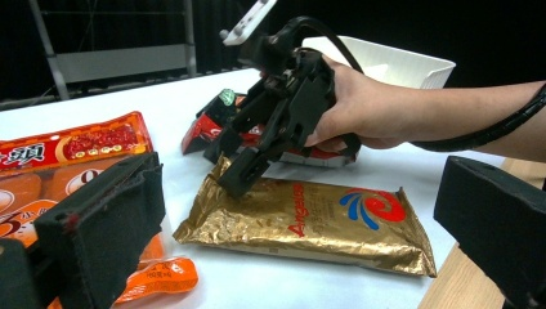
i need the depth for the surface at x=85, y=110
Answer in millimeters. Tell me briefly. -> The surface at x=85, y=110 is at a depth of 400 mm.
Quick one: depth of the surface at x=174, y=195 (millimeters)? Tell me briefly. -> Along the camera's viewing axis, the surface at x=174, y=195 is 268 mm out.
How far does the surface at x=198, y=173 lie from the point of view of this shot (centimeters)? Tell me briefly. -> The z-distance from the camera to the surface at x=198, y=173 is 30 cm.
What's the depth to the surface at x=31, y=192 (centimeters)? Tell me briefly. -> In camera coordinates, the surface at x=31, y=192 has a depth of 23 cm.
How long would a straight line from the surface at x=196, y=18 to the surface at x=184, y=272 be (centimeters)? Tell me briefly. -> The distance separating the surface at x=196, y=18 and the surface at x=184, y=272 is roughly 242 cm.
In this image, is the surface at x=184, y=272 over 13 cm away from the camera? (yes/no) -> Yes.
